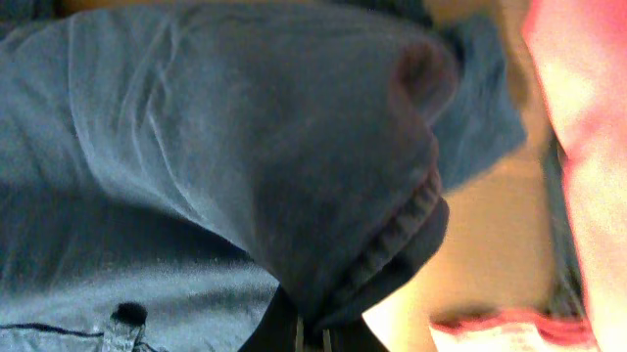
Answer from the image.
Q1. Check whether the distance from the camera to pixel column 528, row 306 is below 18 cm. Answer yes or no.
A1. No.

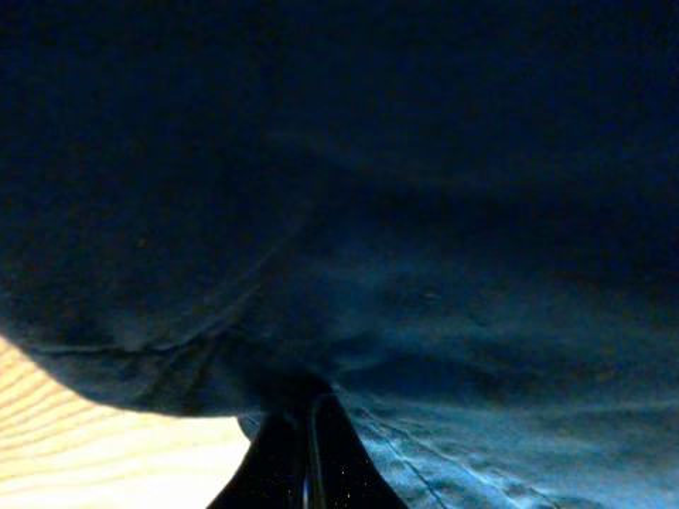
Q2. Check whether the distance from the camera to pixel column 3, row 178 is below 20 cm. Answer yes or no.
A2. Yes.

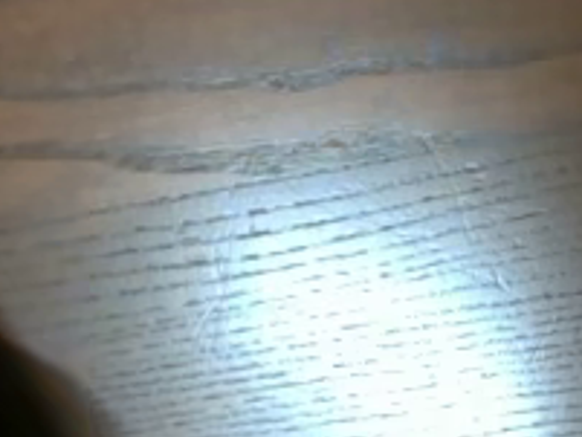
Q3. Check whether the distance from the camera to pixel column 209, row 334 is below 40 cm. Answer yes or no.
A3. Yes.

